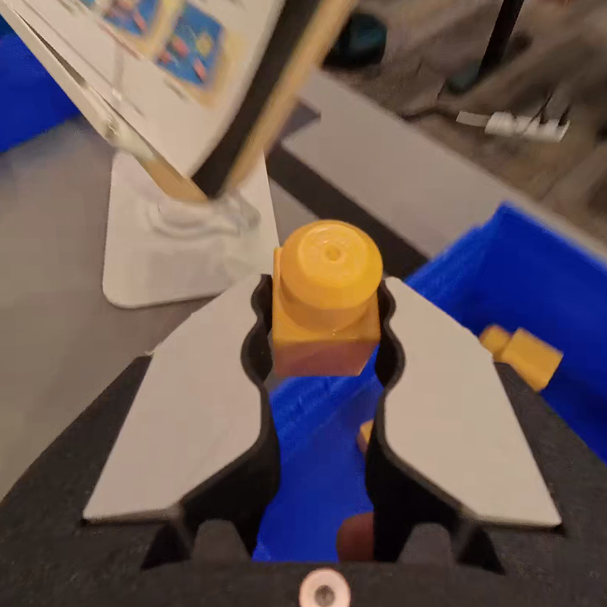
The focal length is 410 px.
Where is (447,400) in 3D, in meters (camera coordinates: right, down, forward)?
(0.029, 0.020, 0.079)

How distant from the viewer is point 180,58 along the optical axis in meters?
0.222

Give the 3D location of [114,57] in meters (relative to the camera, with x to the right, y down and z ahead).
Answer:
(-0.107, -0.141, 0.246)

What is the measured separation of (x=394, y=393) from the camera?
82mm

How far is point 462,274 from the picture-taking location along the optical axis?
0.323 meters

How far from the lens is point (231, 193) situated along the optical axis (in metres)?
0.218

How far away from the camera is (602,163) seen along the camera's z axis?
1471 millimetres

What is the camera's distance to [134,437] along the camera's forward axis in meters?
0.073

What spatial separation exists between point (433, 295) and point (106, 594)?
287 mm

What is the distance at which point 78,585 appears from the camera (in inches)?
2.10

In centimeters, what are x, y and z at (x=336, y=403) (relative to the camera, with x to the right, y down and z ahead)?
(2.8, 7.9, 31.2)

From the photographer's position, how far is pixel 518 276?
31.8 cm

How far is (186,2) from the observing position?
8.70 inches

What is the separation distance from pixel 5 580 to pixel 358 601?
0.152 ft
